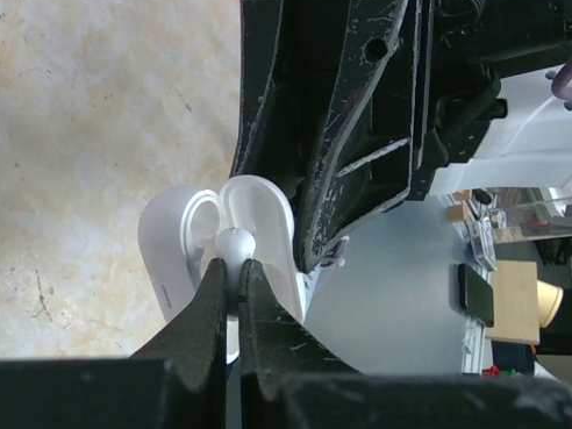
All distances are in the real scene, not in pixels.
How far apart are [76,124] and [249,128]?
0.618 ft

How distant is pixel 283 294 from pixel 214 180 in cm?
26.8

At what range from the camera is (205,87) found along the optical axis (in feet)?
1.417

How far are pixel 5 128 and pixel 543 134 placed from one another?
33.5 centimetres

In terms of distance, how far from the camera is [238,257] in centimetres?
14.4

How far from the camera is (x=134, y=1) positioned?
37.9 centimetres

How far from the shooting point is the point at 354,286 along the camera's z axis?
1.878 ft

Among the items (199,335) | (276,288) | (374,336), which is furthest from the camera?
(374,336)

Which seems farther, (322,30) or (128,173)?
(128,173)

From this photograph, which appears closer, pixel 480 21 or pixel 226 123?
pixel 480 21

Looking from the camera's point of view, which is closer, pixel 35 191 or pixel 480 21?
pixel 480 21

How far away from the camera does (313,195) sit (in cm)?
16.7

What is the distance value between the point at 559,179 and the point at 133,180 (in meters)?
0.310

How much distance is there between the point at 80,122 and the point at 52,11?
0.077 m

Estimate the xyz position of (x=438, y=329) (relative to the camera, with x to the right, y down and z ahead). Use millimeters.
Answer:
(216, 164, 744)

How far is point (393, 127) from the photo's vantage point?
0.211 m

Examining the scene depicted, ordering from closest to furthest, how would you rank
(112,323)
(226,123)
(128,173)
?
(112,323)
(128,173)
(226,123)

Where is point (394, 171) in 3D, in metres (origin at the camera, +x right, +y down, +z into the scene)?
(0.045, -0.018, 0.219)

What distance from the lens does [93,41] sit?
344 mm

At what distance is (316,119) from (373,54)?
0.040 meters

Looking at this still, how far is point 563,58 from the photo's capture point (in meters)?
0.277

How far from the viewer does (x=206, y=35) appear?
0.442 metres

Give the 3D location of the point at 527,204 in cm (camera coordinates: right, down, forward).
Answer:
(47.5, -2.1, 104.2)
